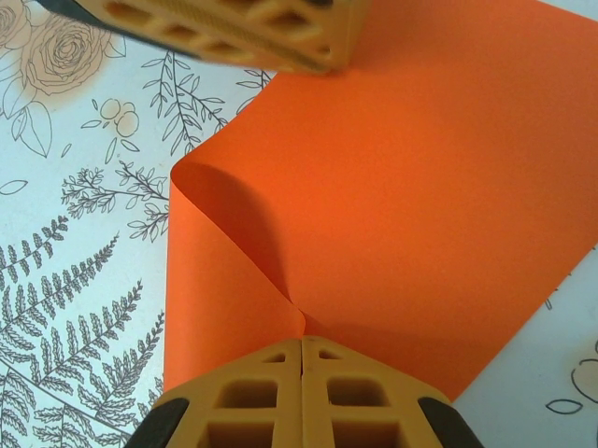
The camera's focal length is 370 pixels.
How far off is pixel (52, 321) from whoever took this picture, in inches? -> 4.6 in
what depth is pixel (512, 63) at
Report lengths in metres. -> 0.100 m
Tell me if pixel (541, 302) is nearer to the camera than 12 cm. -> yes
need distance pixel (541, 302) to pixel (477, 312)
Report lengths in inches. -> 0.6 in
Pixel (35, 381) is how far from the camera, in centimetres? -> 11.4 cm
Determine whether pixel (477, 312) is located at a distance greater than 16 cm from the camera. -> no
